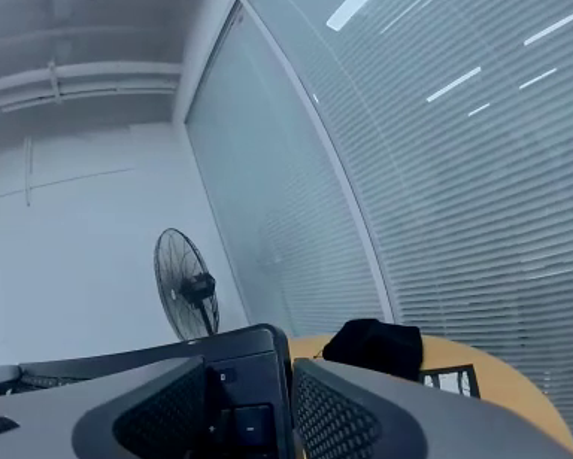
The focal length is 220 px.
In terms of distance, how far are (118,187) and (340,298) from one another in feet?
5.59

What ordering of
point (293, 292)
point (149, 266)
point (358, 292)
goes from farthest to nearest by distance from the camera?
point (149, 266), point (293, 292), point (358, 292)

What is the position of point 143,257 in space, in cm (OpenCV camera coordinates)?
(-101.6, 19.1, 141.1)

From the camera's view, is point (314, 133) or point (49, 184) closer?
point (314, 133)

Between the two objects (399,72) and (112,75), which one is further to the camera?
(112,75)

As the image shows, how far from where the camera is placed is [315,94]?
29.98 inches

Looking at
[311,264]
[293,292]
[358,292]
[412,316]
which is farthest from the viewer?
[293,292]

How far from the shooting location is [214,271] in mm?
1523

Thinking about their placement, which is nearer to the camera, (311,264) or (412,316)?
(412,316)

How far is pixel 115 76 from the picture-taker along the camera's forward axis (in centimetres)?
124.8

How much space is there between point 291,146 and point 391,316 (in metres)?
0.73

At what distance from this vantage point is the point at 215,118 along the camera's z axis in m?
1.33

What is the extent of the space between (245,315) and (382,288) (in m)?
1.12

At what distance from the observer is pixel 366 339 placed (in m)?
0.47

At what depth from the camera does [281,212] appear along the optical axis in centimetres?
104.6

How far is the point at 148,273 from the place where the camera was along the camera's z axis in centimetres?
139.7

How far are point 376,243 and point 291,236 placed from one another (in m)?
0.41

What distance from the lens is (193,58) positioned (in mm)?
1397

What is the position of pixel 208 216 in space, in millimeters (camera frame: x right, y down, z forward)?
(-620, -106, 1721)

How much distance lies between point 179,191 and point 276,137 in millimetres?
1095

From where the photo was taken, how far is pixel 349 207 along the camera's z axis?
75.9cm

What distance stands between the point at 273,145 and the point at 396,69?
0.58 meters

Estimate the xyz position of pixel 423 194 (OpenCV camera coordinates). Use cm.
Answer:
(36.8, -9.6, 57.2)
